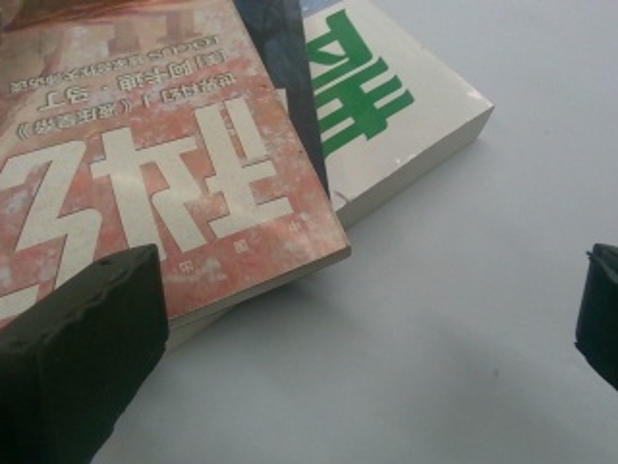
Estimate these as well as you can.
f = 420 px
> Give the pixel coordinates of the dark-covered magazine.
<286, 66>
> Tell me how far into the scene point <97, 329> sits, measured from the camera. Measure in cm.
6.6 cm, roughly.
